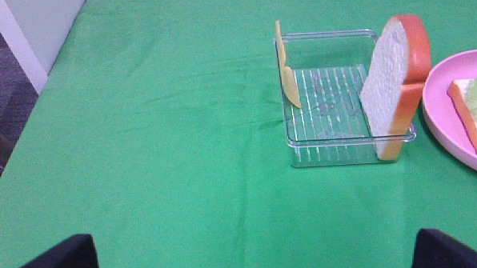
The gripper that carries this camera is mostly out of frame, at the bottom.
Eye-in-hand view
Question: In this image, is the bread at 398,70 less than 60 centimeters from the tips of the fingers? Answer yes or no.
Answer: yes

